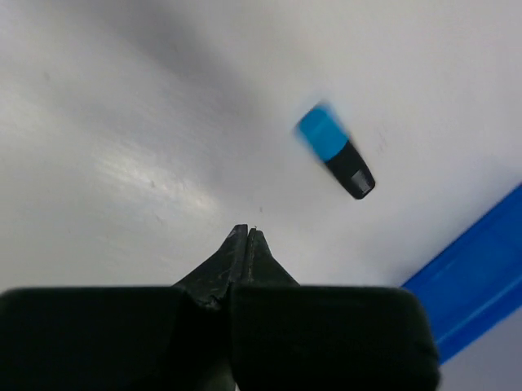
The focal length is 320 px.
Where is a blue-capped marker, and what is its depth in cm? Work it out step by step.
Location: (320, 126)
Opposite edges: (324, 162), (351, 143)
Apparent size = sqrt((351 - 324)^2 + (162 - 143)^2) = 33 px
Actual size ≈ 2.5 cm
Depth = focal length * actual size / apparent size = 320 * 2.5 / 33 = 24.2 cm
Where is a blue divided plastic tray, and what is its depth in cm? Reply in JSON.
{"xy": [468, 288], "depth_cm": 42.5}
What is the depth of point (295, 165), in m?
0.241
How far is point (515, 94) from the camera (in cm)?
30.4
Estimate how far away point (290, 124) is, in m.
0.216
